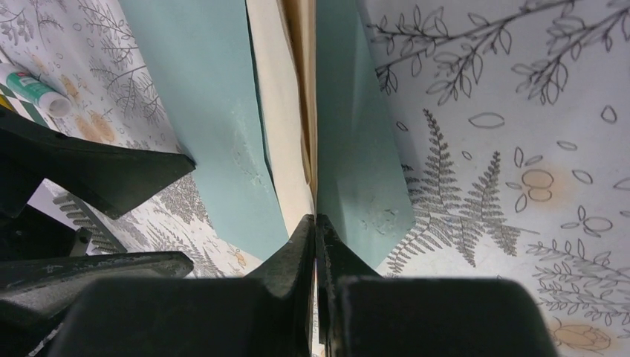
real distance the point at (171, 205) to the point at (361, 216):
8 inches
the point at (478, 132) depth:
4 inches
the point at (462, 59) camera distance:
4 inches
